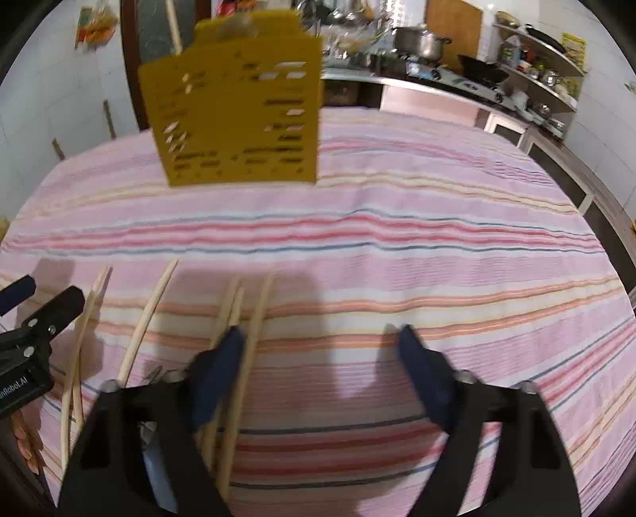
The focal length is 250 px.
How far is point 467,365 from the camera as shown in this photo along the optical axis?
0.361 feet

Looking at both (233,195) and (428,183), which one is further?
(428,183)

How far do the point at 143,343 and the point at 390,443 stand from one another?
0.469 feet

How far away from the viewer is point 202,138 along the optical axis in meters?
0.172

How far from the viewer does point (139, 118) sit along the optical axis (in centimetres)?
111.7

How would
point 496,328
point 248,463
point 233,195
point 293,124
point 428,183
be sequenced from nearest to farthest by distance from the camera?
point 248,463
point 496,328
point 293,124
point 233,195
point 428,183

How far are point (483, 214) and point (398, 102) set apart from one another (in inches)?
35.62

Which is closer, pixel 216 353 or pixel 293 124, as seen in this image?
pixel 216 353

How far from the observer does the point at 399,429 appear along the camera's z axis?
0.091m

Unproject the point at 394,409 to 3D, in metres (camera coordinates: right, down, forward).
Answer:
(0.036, 0.071, 0.098)

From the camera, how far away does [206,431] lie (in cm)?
8.6

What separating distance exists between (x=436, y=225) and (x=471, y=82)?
1.194 m

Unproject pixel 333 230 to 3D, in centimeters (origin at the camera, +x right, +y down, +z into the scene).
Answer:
(1.0, -2.1, 16.8)

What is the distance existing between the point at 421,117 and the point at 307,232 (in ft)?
1.117

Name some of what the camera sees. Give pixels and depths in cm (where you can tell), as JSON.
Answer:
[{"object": "pot", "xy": [421, 42]}, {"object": "perforated gold utensil holder", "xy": [239, 107], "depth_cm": 15.5}, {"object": "chopstick", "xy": [249, 350], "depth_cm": 11.5}]

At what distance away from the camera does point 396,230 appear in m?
0.171

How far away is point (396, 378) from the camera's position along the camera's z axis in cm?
10.8

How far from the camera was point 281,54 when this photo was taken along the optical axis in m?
0.124
